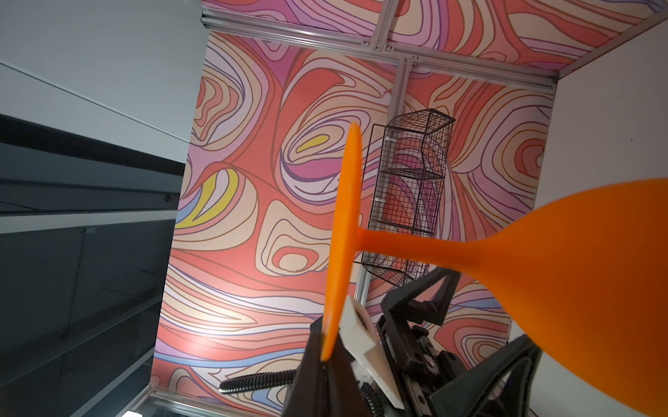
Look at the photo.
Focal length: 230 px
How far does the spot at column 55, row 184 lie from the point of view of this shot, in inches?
It's 70.0 in away.
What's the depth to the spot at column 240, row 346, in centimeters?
It's roughly 68.0 cm from the lens.
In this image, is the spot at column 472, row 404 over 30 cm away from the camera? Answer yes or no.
No.
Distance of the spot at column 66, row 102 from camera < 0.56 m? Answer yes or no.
No.
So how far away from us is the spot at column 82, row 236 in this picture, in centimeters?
Approximately 224.5 cm.
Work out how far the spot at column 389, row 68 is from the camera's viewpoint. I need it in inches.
25.8 in, roughly.
